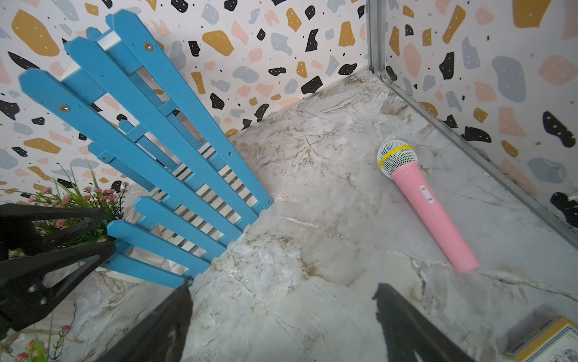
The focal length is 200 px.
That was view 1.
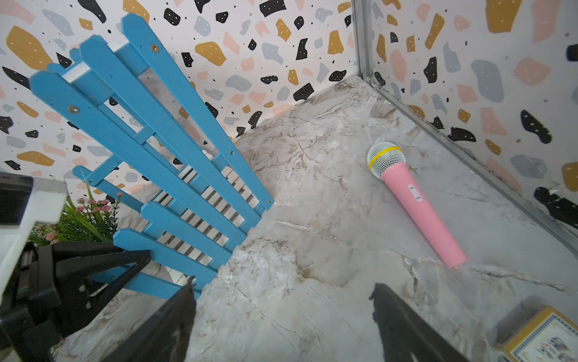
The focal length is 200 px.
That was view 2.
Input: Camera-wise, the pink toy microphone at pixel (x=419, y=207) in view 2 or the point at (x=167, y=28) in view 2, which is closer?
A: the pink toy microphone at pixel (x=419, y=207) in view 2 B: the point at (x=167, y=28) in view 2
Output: A
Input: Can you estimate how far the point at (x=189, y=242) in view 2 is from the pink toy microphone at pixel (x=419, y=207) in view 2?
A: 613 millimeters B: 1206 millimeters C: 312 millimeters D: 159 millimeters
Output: C
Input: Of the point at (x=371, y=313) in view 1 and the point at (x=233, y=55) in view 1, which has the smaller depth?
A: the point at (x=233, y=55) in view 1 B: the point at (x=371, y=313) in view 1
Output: B
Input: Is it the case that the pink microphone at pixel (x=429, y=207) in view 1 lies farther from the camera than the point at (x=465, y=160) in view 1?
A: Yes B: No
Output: B
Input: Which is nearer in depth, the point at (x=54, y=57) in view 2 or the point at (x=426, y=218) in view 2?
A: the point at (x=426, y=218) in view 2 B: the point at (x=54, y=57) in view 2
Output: A
